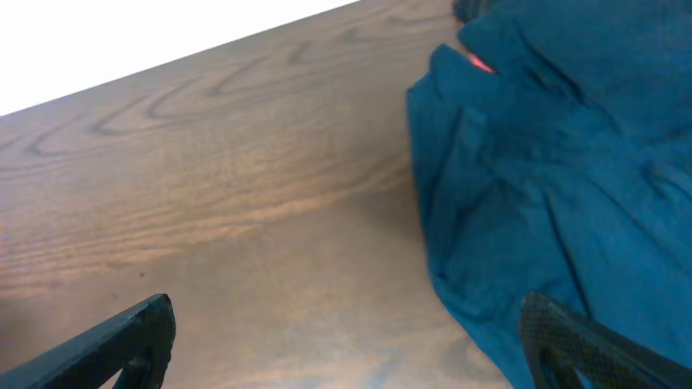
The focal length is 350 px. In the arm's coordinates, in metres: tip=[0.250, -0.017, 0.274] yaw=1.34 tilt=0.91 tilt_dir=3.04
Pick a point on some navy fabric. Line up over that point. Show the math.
Navy fabric: at (551, 139)
Going straight down, the gripper lands at: (393, 358)
Error right in the picture ≈ 0.182 m
Error up in the picture ≈ 0.207 m
Picture right, in the arm's axes = (cos(yaw), sin(yaw)) = (cos(1.34), sin(1.34)) = (0.229, 0.973)
Picture up, in the arm's axes = (-sin(yaw), cos(yaw)) = (-0.973, 0.229)
Move = error right · picture right + error up · picture up = 0.182 · (0.229, 0.973) + 0.207 · (-0.973, 0.229) = (-0.160, 0.224) m
Target = tip + move = (0.250, -0.017) + (-0.160, 0.224) = (0.090, 0.207) m
Distance to move = √((-0.160)² + 0.224²) = 0.275 m
Already lined up (within 0.02 m)? 0.275 ≥ 0.02, so no
